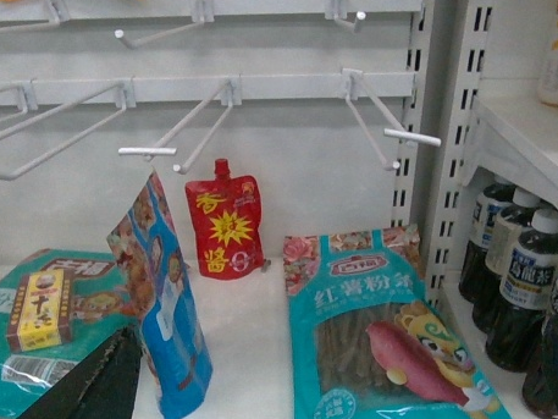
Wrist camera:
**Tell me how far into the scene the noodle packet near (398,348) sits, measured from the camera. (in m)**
0.497 meters

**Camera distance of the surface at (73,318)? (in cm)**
54.4 centimeters

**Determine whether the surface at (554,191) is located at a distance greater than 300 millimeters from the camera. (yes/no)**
yes

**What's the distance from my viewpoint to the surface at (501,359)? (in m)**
0.604 meters

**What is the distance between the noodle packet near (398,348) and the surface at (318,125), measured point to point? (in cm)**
31.4 centimeters

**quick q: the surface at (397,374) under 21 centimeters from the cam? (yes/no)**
no

